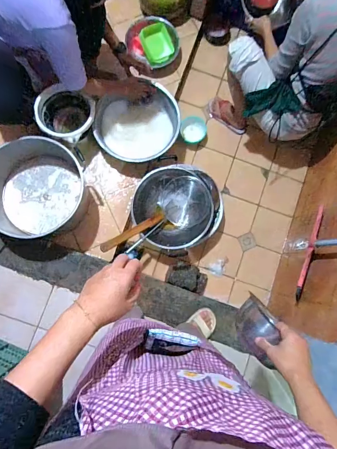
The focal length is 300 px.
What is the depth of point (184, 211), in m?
1.33
